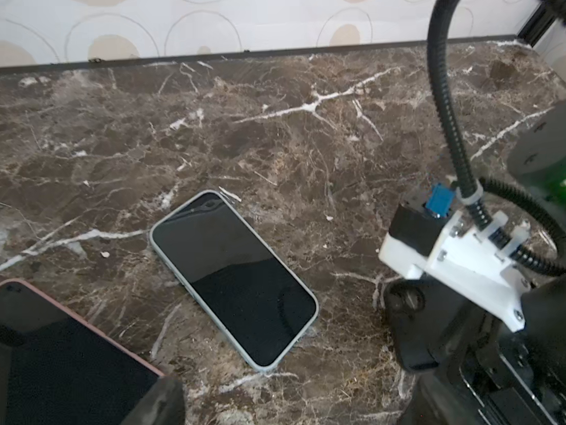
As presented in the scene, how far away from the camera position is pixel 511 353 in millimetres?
179

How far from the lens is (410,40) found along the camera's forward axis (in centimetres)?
58.7

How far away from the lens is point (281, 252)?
0.33 metres

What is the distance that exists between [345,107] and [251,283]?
0.26 meters

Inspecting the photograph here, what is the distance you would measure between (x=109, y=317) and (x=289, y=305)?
14.1 cm

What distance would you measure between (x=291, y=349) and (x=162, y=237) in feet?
0.46

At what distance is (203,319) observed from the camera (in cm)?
28.8

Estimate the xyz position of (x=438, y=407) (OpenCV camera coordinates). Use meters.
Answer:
(0.036, 0.042, 0.080)

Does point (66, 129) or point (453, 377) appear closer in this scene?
point (453, 377)

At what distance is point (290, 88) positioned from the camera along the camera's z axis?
439mm

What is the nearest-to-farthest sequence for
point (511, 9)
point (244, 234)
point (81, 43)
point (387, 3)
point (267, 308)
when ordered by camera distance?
1. point (267, 308)
2. point (244, 234)
3. point (81, 43)
4. point (387, 3)
5. point (511, 9)

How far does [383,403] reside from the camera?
0.915ft

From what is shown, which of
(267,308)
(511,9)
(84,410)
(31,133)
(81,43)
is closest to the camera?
(84,410)

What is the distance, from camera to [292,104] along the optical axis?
0.43 m

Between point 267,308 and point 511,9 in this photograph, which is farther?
point 511,9

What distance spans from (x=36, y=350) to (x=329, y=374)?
0.697 feet

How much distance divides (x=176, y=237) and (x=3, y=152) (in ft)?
0.59

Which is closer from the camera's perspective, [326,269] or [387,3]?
[326,269]

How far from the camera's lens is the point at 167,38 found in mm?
440

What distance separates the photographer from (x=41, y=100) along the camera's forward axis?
0.36 m

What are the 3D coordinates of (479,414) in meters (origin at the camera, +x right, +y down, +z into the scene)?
(0.102, 0.097, 0.178)

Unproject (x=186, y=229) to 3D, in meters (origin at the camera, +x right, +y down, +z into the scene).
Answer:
(-0.085, 0.014, 0.310)

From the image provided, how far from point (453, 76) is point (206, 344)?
50.5cm
